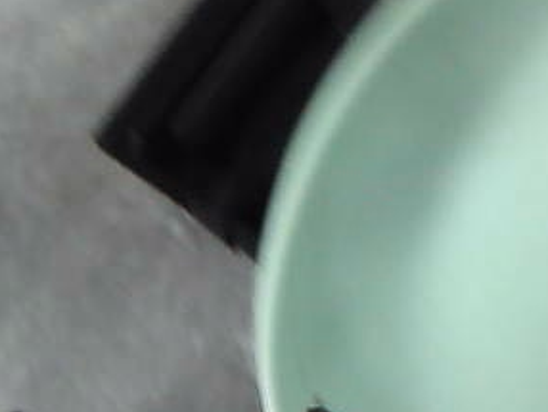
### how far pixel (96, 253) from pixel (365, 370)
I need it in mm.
182 mm

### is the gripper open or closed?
Can't tell, the gripper's jaws aren't clearly visible in this view.

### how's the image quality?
Blurry and low-res.

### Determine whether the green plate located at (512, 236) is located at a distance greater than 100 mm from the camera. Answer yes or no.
Yes

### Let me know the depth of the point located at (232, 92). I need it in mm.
332 mm

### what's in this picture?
A close-up of a pale green, round-rimmed dish partly covering a black angular object, over a mottled grey surface.

